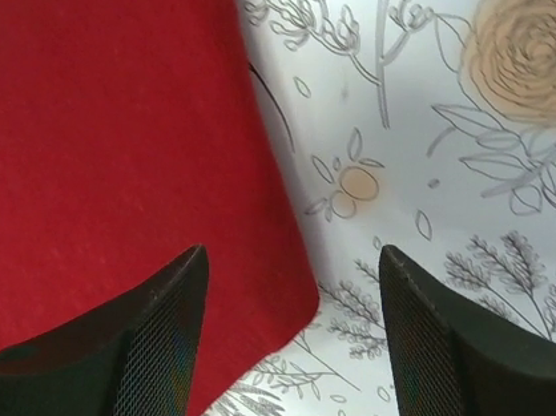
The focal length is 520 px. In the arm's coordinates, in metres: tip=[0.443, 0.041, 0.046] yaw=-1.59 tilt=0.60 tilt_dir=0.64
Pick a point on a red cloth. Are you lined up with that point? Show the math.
Red cloth: at (72, 104)
Going straight down, the gripper lands at: (330, 210)
Offset right in the image ≈ -0.109 m
Offset up in the image ≈ 0.026 m
Image right, in the arm's axes = (cos(yaw), sin(yaw)) = (cos(-1.59), sin(-1.59)) = (-0.019, -1.000)
Image up, in the arm's axes = (-sin(yaw), cos(yaw)) = (1.000, -0.019)
Move = offset right · image right + offset up · image up = -0.109 · (-0.019, -1.000) + 0.026 · (1.000, -0.019) = (0.028, 0.109) m
New position = tip + move = (0.443, 0.041) + (0.028, 0.109) = (0.471, 0.150) m
Distance to move = √(0.028² + 0.109²) = 0.113 m
Lined up (within 0.02 m)? 0.113 ≥ 0.02, so no
